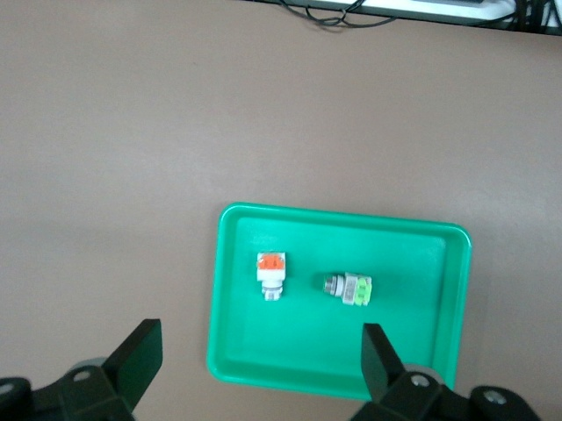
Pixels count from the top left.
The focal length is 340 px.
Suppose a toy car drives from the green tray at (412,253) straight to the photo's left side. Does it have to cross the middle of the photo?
Yes.
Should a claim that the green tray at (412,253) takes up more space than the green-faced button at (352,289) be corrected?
No.
